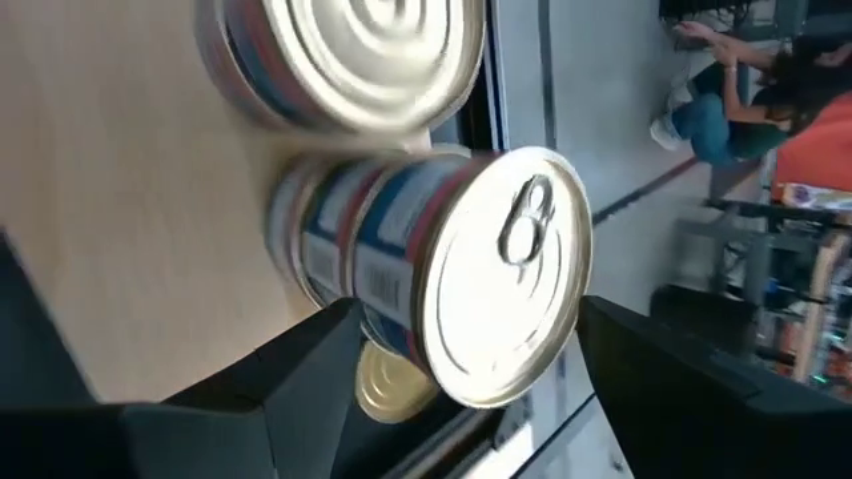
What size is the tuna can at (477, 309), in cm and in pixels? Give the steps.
Actual span ≈ 8.5 cm
Opposite edges: (462, 158), (488, 406)
Apparent span = sqrt((488 - 462)^2 + (406 - 158)^2) = 249 px
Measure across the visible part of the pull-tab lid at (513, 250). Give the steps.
Actual span ≈ 8.8 cm
Opposite edges: (464, 402), (546, 149)
Apparent span = sqrt((546 - 464)^2 + (402 - 149)^2) = 266 px
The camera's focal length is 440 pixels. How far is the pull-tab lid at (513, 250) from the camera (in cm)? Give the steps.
Distance = focal length * actual span / apparent span = 440 * 8.8 / 266 = 14.6 cm
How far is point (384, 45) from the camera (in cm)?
16.6
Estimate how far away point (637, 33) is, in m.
2.13
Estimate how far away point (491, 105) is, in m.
0.34
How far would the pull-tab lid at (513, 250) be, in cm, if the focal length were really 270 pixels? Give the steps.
Distance = focal length * actual span / apparent span = 270 * 8.8 / 266 = 8.9 cm
